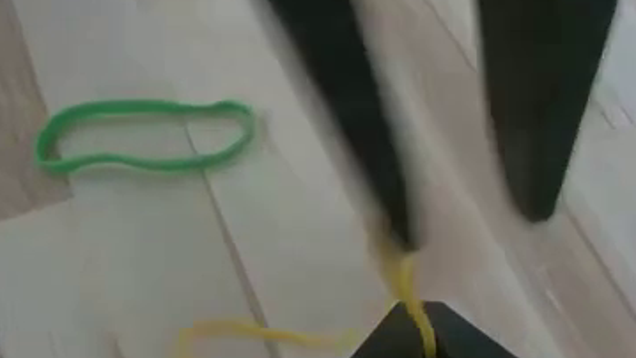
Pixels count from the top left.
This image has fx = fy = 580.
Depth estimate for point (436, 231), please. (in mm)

Somewhere near 208 mm.

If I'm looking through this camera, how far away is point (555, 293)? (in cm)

Its depth is about 19.9 cm.

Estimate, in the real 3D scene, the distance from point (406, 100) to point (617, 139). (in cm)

Estimated: 9.1 cm.

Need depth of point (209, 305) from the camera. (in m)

It's about 0.189 m away.

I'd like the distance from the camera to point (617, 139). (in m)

The camera is 0.235 m from point (617, 139).

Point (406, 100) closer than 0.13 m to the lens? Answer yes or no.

no

